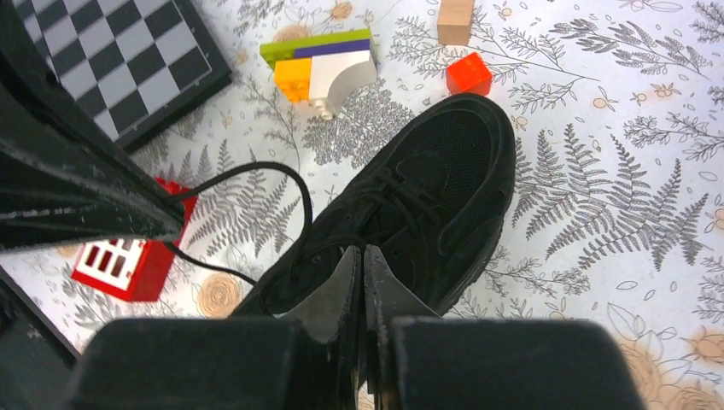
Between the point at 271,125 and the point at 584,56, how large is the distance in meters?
0.26

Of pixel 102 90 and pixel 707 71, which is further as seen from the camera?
pixel 102 90

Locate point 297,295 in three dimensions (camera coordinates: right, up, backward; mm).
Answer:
(-36, -46, -194)

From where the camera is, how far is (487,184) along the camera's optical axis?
8.29 inches

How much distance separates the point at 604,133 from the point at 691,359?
0.506ft

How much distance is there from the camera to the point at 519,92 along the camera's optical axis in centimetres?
28.6

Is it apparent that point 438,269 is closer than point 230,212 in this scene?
Yes

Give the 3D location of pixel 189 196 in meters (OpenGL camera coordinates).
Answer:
(-0.092, 0.007, -0.192)

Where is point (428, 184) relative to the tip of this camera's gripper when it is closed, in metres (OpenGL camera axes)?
(0.037, 0.032, -0.065)

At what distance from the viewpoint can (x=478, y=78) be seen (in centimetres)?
26.9

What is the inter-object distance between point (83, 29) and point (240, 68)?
188mm

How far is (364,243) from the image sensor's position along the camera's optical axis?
20.2 centimetres

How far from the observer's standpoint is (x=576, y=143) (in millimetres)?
267

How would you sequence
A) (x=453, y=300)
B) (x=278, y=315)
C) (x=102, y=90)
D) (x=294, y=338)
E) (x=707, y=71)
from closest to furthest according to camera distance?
(x=294, y=338) < (x=278, y=315) < (x=453, y=300) < (x=707, y=71) < (x=102, y=90)

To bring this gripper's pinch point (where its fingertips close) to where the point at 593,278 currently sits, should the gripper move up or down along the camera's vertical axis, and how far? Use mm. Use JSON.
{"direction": "down", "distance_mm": 28}

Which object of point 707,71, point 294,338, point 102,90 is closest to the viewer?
point 294,338

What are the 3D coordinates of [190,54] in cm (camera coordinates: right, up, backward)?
(-16.4, 14.5, -34.3)

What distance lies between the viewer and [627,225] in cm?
24.7

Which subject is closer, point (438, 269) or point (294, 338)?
point (294, 338)

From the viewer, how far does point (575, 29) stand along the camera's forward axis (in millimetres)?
288

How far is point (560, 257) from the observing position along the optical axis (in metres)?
0.25

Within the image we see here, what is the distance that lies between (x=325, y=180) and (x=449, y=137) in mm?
118

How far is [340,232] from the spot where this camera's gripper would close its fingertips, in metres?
0.06

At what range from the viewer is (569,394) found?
1.17 inches

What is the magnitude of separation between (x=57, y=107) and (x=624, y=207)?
1.044 ft

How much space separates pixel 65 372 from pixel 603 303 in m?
0.43

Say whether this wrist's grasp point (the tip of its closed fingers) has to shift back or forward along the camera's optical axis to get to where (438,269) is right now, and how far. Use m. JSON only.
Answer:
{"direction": "forward", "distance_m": 0.052}
